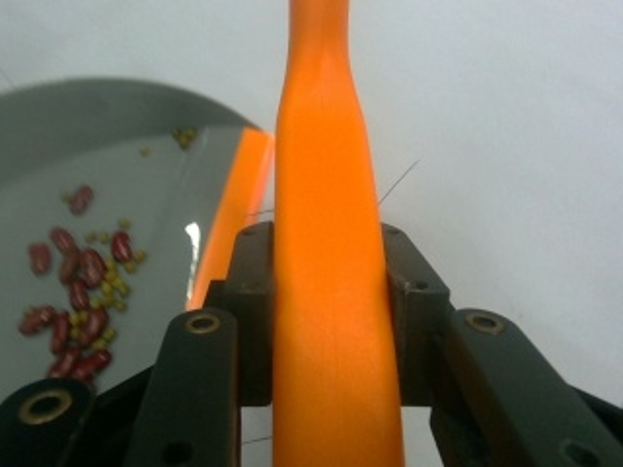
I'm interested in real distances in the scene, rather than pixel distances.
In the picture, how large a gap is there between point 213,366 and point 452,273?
0.451 ft

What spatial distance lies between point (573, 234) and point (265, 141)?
0.142 meters

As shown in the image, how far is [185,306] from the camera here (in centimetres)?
17.2

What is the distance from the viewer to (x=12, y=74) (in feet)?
0.815

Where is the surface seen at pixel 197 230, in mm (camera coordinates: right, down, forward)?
(-52, -1, 190)

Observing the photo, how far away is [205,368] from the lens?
0.059 meters

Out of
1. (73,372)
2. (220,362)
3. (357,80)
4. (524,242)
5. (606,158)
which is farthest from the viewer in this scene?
(357,80)

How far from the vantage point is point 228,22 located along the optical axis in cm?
26.6

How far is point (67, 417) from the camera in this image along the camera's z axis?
52mm

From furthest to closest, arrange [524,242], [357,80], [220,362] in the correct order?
[357,80], [524,242], [220,362]

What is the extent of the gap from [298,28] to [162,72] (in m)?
0.150

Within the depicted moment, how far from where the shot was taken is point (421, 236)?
0.610ft

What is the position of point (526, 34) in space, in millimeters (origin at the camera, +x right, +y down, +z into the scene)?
(123, -115, 251)

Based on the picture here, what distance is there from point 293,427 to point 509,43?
253 mm

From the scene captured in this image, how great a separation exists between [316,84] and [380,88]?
12.5 centimetres

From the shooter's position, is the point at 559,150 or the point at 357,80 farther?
the point at 357,80

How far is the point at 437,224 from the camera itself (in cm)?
18.9

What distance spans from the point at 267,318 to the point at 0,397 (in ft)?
0.471

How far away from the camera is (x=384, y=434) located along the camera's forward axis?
0.232 feet

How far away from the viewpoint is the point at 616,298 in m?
0.172

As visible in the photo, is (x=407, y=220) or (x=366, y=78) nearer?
(x=407, y=220)

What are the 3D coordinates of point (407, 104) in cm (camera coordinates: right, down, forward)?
(5.0, -6.8, 22.6)

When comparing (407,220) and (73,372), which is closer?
(73,372)
